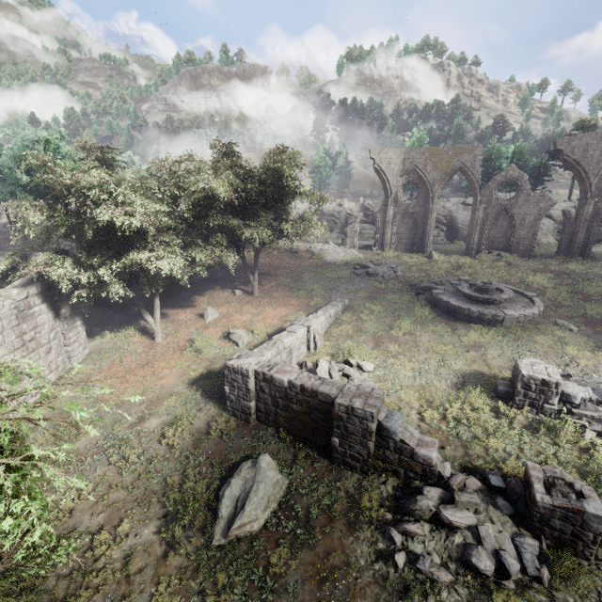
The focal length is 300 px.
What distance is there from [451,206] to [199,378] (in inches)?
1650

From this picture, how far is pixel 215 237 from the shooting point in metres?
18.1

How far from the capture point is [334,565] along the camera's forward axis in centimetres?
761

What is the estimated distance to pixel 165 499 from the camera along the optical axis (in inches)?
350

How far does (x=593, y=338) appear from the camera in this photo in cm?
1536

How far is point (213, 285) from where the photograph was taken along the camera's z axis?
24.1m

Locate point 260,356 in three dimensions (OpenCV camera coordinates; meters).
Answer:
(-1.65, 2.23, 12.17)

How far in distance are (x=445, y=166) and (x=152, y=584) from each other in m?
32.7

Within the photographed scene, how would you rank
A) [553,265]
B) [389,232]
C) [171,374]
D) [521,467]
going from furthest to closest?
[389,232] > [553,265] > [171,374] > [521,467]

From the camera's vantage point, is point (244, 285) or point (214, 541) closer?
point (214, 541)

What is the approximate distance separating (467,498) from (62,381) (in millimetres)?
17397

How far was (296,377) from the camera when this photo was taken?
35.4 ft

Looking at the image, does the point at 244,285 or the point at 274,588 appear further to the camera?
the point at 244,285

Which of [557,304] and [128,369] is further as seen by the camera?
[557,304]

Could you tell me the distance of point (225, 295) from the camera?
73.3ft

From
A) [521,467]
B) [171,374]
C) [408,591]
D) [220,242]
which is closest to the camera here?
[408,591]

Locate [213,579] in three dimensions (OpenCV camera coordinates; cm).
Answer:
(-213, 684, 738)

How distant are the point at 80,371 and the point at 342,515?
13.9m

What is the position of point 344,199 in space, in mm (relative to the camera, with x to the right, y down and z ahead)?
(6989, -16156, 48094)

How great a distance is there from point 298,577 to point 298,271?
834 inches

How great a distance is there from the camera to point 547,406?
11.1 metres

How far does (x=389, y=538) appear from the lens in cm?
788

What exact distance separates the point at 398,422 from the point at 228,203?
1479cm
